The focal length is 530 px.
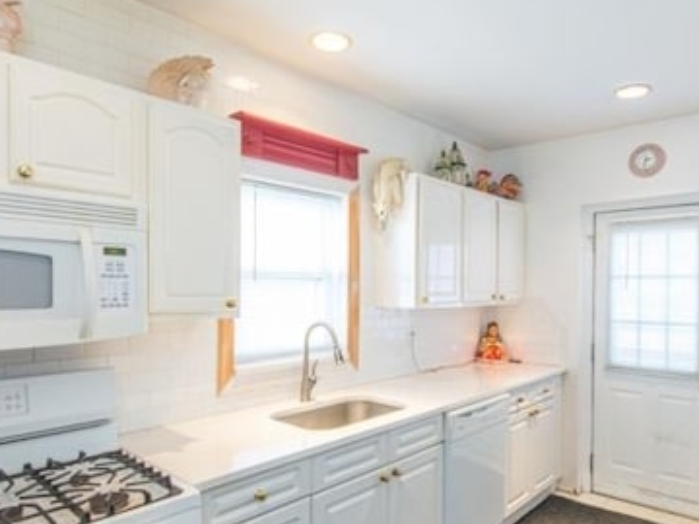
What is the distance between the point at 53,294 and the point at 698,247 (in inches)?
136

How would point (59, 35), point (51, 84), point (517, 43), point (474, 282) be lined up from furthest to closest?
point (474, 282) → point (517, 43) → point (59, 35) → point (51, 84)

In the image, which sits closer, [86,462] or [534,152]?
[86,462]

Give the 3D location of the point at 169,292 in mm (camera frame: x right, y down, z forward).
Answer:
(-604, 111, 1842)

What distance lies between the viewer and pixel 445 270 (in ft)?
10.3

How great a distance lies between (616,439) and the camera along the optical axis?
3.45 meters

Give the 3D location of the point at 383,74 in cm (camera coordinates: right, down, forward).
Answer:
(18, -92, 275)

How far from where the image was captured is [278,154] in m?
2.56

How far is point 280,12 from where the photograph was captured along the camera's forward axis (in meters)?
2.19

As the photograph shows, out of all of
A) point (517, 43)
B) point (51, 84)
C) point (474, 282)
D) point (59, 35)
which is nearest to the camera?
point (51, 84)

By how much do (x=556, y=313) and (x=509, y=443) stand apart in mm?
1196

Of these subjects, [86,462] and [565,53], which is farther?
[565,53]

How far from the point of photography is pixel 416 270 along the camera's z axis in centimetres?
290

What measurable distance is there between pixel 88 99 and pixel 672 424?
358 cm

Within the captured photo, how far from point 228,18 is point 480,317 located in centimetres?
270

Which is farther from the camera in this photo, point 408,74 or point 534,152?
point 534,152

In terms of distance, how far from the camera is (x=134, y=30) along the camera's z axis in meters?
2.16

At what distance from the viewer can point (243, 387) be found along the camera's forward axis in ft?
7.90

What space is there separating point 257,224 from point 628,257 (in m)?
2.51

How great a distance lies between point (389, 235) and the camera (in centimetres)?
305

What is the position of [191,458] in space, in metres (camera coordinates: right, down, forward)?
(-0.52, 0.66, 1.73)

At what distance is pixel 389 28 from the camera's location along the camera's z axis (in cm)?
229

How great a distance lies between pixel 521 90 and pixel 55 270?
7.93 feet
